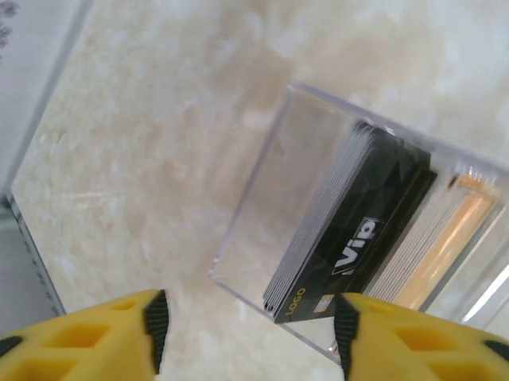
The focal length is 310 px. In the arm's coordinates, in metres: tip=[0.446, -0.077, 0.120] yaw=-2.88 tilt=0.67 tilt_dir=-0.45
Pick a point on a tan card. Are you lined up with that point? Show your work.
Tan card: pixel (454, 238)
Where the gripper would land, going straight down: (300, 275)
Gap right in the image ≈ 0.053 m
Gap up in the image ≈ 0.017 m
Image right, in the arm's axes = (cos(yaw), sin(yaw)) = (cos(-2.88), sin(-2.88)) = (-0.966, -0.259)
Image up, in the arm's axes = (-sin(yaw), cos(yaw)) = (0.259, -0.966)
Move = gap right × image right + gap up × image up = 0.053 × (-0.966, -0.259) + 0.017 × (0.259, -0.966) = (-0.047, -0.030) m
Target = tip + move = (0.446, -0.077) + (-0.047, -0.030) = (0.399, -0.107) m
Distance to move = √((-0.047)² + (-0.030)²) = 0.056 m
Lined up (within 0.02 m)? 0.056 ≥ 0.02, so no
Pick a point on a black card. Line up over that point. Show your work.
Black card: pixel (350, 238)
Where the gripper would land, going straight down: (300, 275)
Gap right in the image ≈ 0.016 m
Gap up in the image ≈ 0.013 m
Image right, in the arm's axes = (cos(yaw), sin(yaw)) = (cos(-2.88), sin(-2.88)) = (-0.966, -0.259)
Image up, in the arm's axes = (-sin(yaw), cos(yaw)) = (0.259, -0.966)
Move = gap right × image right + gap up × image up = 0.016 × (-0.966, -0.259) + 0.013 × (0.259, -0.966) = (-0.012, -0.017) m
Target = tip + move = (0.446, -0.077) + (-0.012, -0.017) = (0.434, -0.094) m
Distance to move = √((-0.012)² + (-0.017)²) = 0.021 m
Lined up to begin with (within 0.02 m)? 0.021 ≥ 0.02, so no
